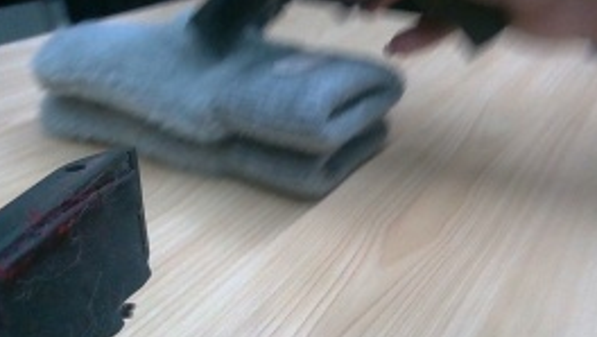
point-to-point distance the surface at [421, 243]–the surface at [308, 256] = 5.1 centimetres
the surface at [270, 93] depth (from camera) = 22.9 centimetres
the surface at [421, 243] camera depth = 21.7 centimetres
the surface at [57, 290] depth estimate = 7.0 centimetres
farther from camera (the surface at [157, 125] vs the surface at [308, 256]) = the surface at [157, 125]
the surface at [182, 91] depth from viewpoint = 25.4 centimetres
